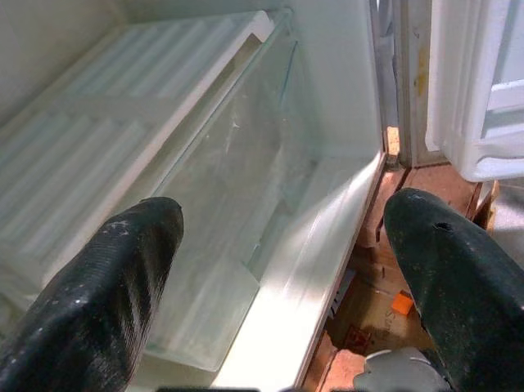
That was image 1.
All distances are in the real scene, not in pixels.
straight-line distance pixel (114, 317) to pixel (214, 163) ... 25 centimeters
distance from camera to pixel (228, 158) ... 33 centimeters
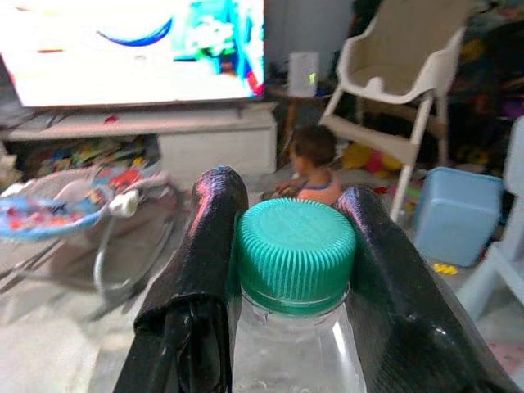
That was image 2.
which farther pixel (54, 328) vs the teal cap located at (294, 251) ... pixel (54, 328)
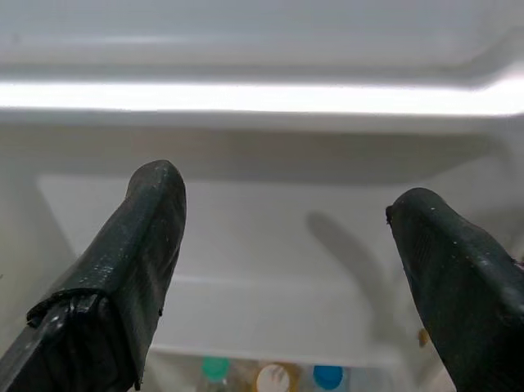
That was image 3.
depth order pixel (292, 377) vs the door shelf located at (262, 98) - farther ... pixel (292, 377)
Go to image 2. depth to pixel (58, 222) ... 100 centimeters
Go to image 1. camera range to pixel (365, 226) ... 48 centimeters
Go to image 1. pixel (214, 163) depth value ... 31 centimeters
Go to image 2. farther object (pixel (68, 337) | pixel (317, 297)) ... pixel (68, 337)
